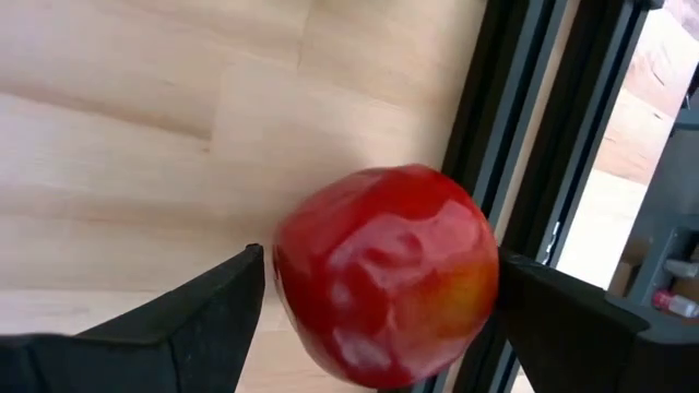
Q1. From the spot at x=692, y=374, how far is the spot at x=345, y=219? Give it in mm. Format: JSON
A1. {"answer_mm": 63}

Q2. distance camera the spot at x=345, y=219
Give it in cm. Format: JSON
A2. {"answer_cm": 8}

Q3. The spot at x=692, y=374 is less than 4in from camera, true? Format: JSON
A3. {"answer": true}

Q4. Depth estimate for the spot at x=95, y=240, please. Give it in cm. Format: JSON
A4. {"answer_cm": 10}

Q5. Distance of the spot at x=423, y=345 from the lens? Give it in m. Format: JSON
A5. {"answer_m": 0.08}

